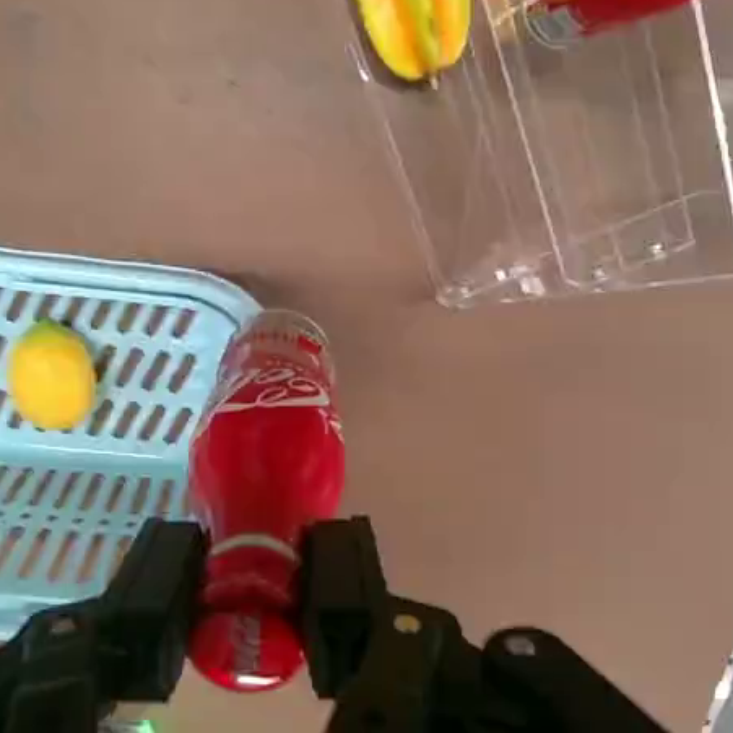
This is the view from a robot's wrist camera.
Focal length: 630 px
How much jaw opening does the yellow fruit @ (52, 382) require?

Somewhere near 0.060 meters.

Looking at this photo, what's the depth of the yellow fruit @ (52, 382)?

Roughly 0.459 meters from the viewpoint.

